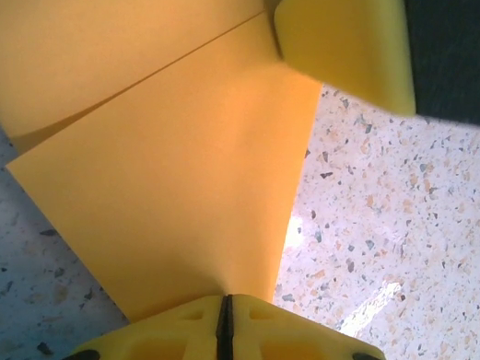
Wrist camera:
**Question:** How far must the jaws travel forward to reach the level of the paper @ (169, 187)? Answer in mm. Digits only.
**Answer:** 5

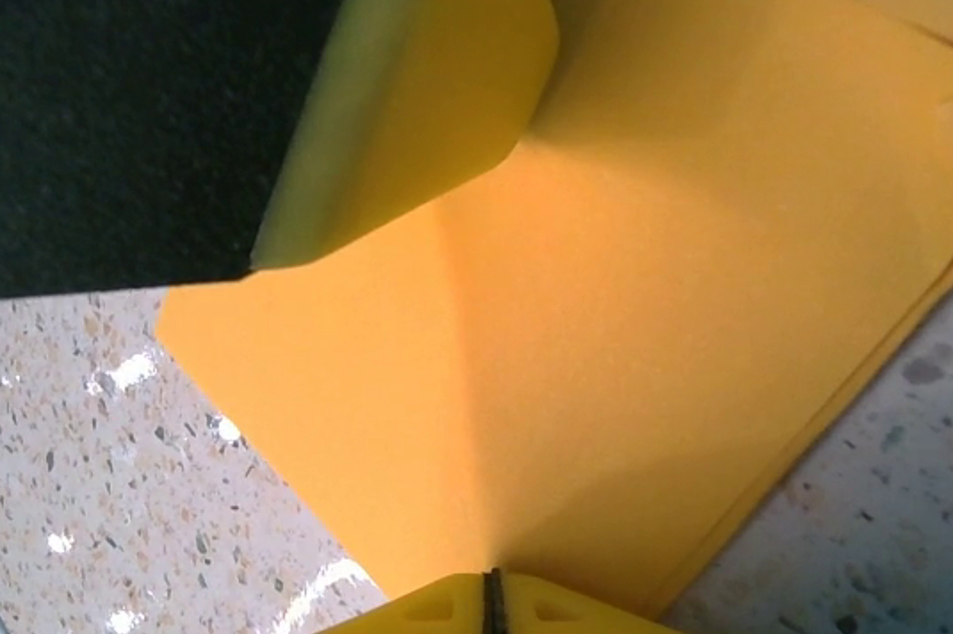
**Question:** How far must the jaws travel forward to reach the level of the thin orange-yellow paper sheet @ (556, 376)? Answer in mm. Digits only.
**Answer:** 8

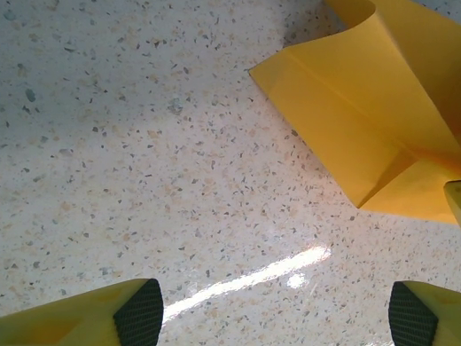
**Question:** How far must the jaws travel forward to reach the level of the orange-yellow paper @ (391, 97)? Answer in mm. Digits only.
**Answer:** 113

